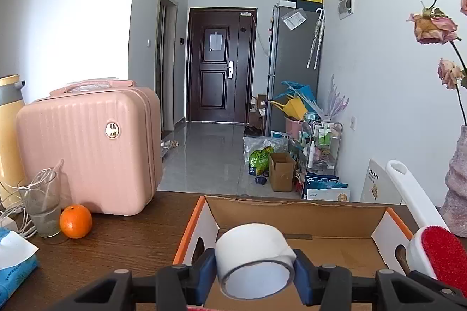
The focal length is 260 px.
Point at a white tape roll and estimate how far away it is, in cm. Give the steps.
Location: (255, 258)
Edge pixels: (216, 265), (295, 256)
Size in the image = sqrt((295 - 216)^2 + (265 - 256)^2) = 80 px
True size: about 4.0 cm
Distance from the camera = focal length * true size / size in the image = 260 * 4.0 / 80 = 13.0 cm
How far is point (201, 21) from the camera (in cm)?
385.6
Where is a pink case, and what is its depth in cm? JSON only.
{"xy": [104, 132], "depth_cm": 38.3}
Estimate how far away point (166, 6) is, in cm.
304.9
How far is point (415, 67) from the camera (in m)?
0.959
